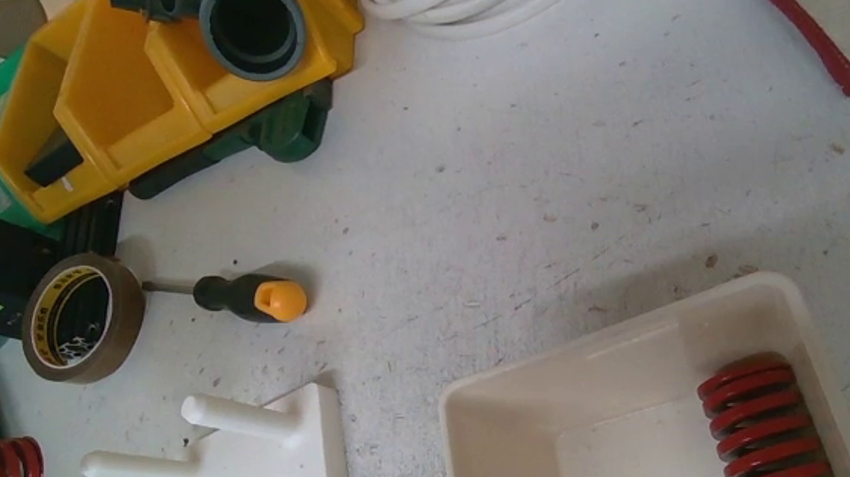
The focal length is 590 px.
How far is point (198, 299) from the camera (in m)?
0.370
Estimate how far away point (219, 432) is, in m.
0.327
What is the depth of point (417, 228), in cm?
31.4
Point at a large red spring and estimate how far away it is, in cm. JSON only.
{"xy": [17, 458], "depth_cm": 25.4}
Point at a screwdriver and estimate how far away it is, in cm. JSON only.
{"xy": [255, 298], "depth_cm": 32.5}
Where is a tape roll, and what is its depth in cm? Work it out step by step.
Location: (88, 305)
Edges: (66, 381), (99, 257)
Apparent size = sqrt((99 - 66)^2 + (381 - 257)^2) = 128 px
Actual size: about 9.3 cm
Distance from the camera = focal length * actual size / apparent size = 590 * 9.3 / 128 = 42.9 cm
